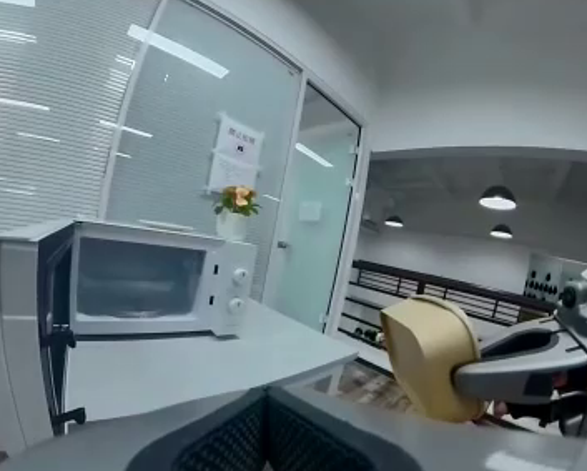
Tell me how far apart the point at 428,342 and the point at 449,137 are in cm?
261.7

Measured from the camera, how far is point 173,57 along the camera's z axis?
116.0cm

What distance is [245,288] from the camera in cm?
60.7

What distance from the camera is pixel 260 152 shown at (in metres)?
1.63

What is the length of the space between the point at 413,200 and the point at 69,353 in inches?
181.99

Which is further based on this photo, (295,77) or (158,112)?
(295,77)

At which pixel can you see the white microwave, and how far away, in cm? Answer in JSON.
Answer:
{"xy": [118, 280], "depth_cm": 47.7}

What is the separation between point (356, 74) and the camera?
7.879 ft

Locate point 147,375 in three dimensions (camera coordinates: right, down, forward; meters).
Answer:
(-0.258, 0.244, 0.357)

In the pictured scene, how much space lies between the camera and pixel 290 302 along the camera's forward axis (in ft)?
8.25

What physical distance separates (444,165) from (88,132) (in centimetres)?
385.1

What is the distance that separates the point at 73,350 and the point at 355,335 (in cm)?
308.1

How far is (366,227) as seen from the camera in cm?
455.7

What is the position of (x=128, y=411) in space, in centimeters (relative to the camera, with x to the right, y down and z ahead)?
(-23.1, 24.6, 25.7)

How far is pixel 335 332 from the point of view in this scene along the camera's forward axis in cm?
251.7

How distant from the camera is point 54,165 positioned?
0.81 m

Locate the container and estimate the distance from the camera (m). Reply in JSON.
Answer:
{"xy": [429, 358], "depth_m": 0.178}

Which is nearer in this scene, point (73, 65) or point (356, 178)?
point (73, 65)

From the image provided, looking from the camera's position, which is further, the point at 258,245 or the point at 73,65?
the point at 258,245
